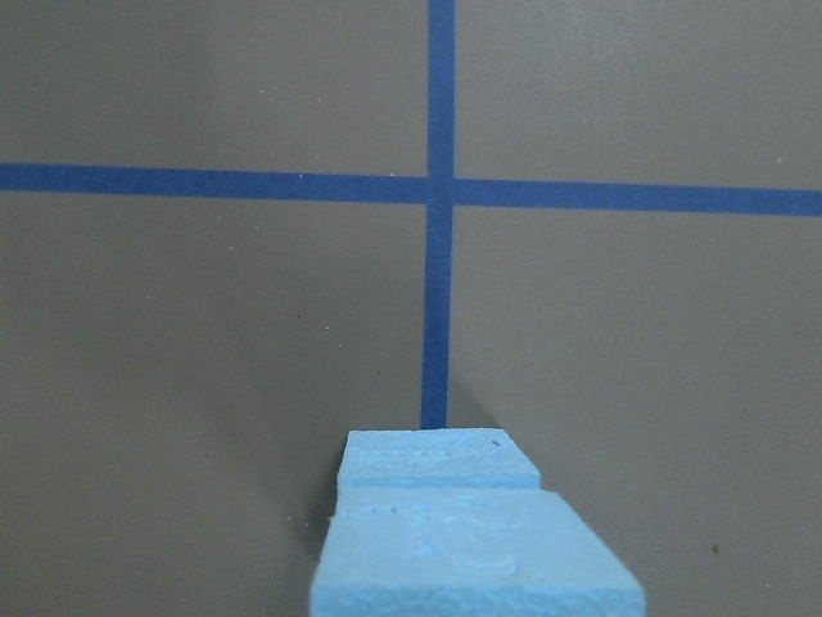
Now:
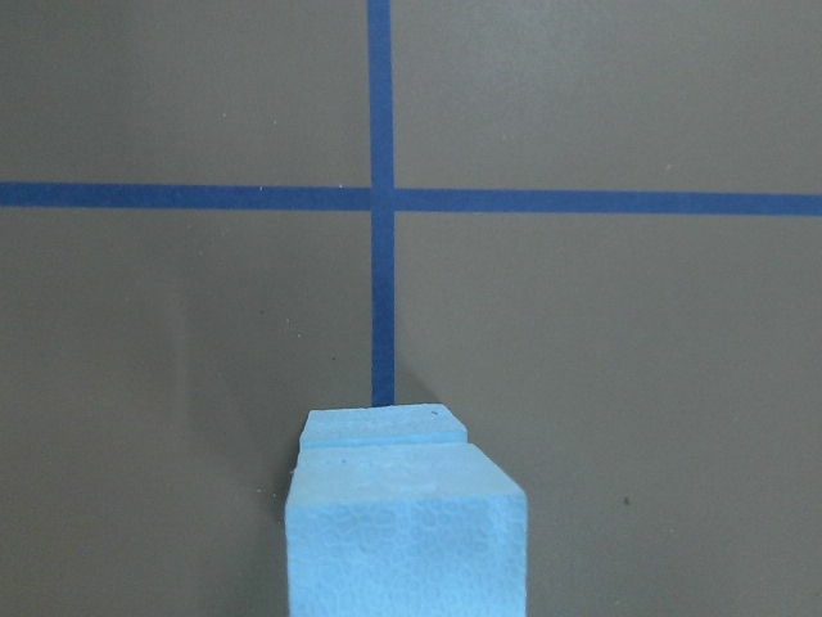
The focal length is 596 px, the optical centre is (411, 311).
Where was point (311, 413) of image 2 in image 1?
[351, 434]
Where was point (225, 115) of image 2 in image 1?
[263, 90]
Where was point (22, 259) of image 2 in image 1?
[34, 250]
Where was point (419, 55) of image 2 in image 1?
[487, 24]
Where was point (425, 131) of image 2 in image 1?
[492, 113]
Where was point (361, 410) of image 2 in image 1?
[408, 434]
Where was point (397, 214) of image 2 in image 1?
[456, 208]
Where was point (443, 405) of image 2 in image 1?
[504, 431]
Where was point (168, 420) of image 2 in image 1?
[191, 437]
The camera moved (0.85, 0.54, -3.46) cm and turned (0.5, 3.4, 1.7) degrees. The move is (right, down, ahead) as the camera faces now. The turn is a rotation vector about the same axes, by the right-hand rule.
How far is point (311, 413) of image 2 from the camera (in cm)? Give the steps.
Match in image 1: (351, 434)
Lens distortion: small
With the camera's turn undone = (351, 434) rotated by (-0.5, -3.4, -1.7) degrees = (319, 443)
Parallax in y = 443 − 413 = 30 px
Pixels from centre = 443 − 311 = 132 px
Depth = (focal length × move down − pixels from centre × move ahead) / parallax = (596 × 0.54 − 132 × (-3.46)) / 30 = (321.84 − (-456.72)) / 30 = 778.56 / 30 = 26.0 cm
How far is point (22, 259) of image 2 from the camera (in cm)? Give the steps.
Match in image 1: (34, 250)
Lens distortion: small
With the camera's turn undone = (34, 250) rotated by (-0.5, -3.4, -1.7) degrees = (-19, 265)
Parallax in x = -19 − 22 = -41 px
Pixels from centre = -19 − 411 = -430 px
Depth = (focal length × move right − pixels from centre × move ahead) / parallax = (596 × 0.85 − (-430) × (-3.46)) / (-41) = (506.6 − 1487.8) / (-41) = -981.2 / (-41) = 23.9 cm
